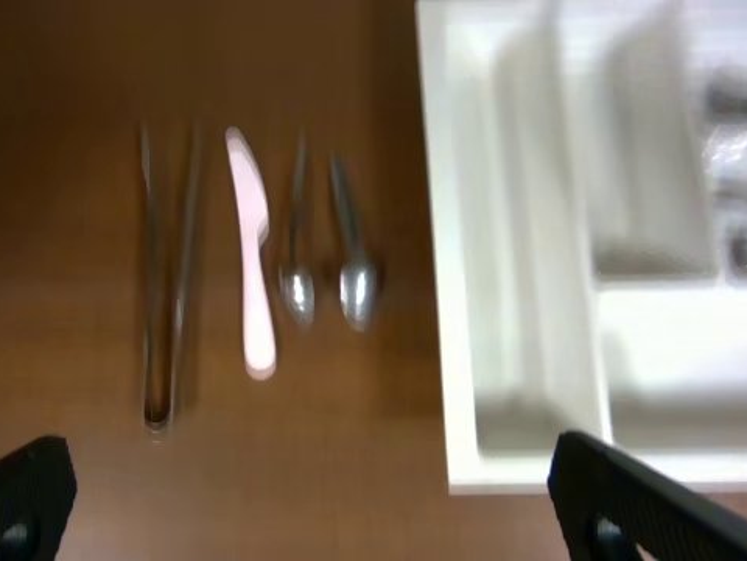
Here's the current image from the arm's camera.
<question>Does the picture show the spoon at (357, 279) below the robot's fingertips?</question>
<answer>No.</answer>
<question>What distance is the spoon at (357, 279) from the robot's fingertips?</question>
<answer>About 10.5 inches.</answer>
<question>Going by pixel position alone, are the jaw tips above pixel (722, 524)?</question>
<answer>Yes.</answer>
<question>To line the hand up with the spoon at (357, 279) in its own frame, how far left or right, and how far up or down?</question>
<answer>Right by 1.1 inches, then down by 3.3 inches.</answer>
